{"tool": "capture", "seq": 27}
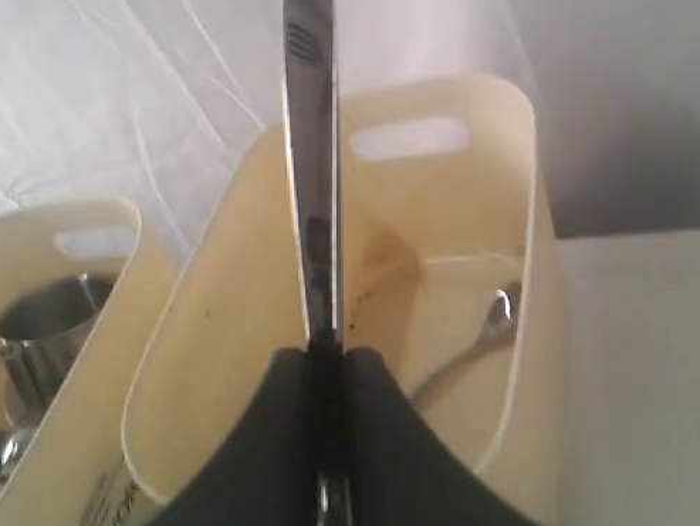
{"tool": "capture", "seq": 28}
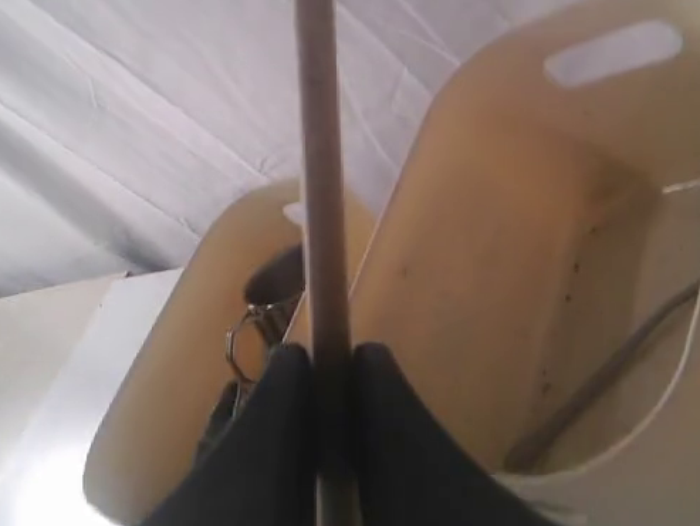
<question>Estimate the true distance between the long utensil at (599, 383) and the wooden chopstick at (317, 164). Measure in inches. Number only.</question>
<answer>14.4</answer>
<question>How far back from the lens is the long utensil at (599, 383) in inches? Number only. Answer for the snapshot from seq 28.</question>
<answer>16.7</answer>
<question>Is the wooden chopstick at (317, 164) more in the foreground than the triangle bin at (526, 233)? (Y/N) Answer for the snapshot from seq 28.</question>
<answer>Y</answer>
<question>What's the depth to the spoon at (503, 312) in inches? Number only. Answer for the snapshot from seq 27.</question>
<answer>18.8</answer>
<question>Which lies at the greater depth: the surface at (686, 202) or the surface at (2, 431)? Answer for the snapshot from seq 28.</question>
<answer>surface at (2, 431)</answer>
